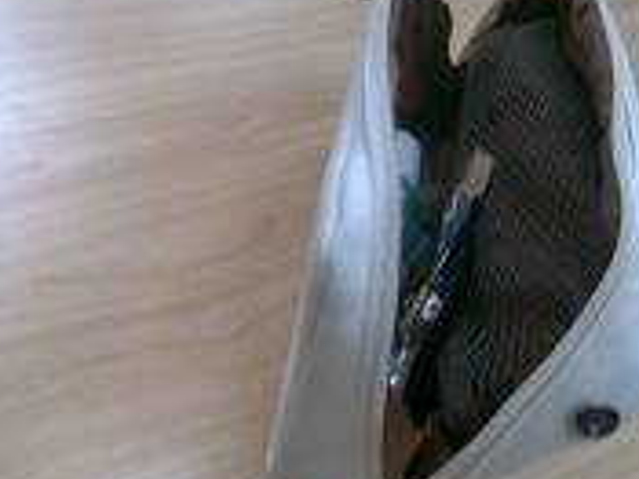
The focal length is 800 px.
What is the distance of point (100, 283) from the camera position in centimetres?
27.1

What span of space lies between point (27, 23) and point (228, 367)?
0.214 m

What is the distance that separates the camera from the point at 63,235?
0.926 ft

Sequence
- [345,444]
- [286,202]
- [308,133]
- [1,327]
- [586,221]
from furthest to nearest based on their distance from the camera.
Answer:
1. [308,133]
2. [286,202]
3. [1,327]
4. [586,221]
5. [345,444]

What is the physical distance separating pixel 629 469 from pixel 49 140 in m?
0.249

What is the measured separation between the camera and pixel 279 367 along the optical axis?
266mm

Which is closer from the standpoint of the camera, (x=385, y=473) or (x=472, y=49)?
(x=385, y=473)

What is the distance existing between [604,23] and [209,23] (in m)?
0.227

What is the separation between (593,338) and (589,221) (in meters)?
0.054

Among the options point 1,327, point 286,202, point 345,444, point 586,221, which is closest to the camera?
point 345,444

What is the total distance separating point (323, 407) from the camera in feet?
0.633

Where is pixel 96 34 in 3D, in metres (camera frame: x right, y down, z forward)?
(-0.109, -0.099, 0.380)

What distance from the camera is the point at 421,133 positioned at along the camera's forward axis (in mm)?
330

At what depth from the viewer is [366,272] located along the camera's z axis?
0.577 feet

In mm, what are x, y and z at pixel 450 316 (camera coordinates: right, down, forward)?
(36, 21, 223)

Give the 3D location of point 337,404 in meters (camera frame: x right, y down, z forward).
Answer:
(0.004, 0.039, 0.190)

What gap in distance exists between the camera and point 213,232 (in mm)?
303

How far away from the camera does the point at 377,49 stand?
0.709 ft

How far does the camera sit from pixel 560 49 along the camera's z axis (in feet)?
0.931

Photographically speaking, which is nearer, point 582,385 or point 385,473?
point 582,385

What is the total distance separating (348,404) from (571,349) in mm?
51

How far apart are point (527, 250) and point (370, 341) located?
0.071 metres

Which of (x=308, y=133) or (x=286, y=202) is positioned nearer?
(x=286, y=202)
